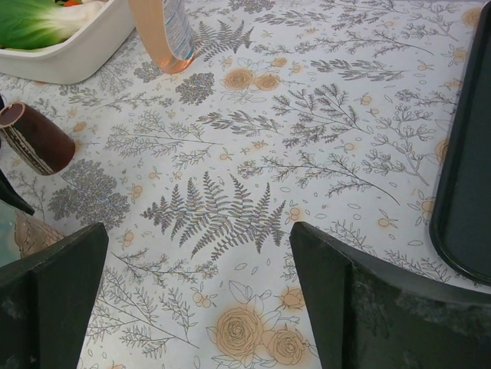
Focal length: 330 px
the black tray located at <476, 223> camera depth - 0.275m
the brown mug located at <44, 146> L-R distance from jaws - left 0.198m
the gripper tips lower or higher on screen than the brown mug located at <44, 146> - lower
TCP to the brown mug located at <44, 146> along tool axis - 0.229m
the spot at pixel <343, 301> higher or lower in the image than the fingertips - lower
